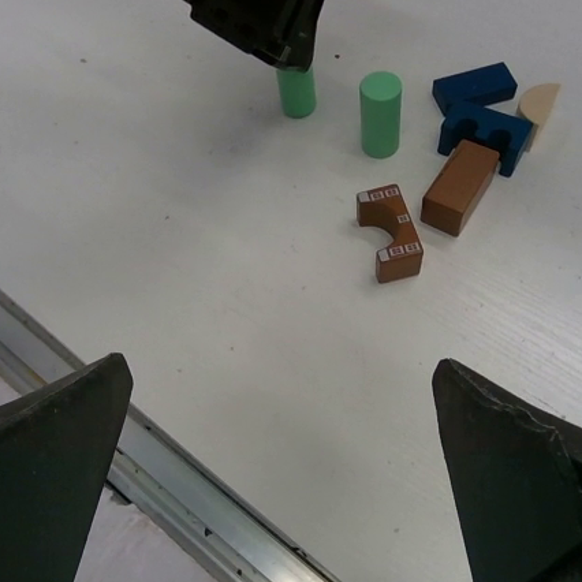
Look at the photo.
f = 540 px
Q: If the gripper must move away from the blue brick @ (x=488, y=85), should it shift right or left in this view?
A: left
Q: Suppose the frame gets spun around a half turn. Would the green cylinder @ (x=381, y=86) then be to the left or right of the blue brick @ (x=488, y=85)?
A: right
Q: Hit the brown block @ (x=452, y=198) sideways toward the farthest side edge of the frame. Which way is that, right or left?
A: left
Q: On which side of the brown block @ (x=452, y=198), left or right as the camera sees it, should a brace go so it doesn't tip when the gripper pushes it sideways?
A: right
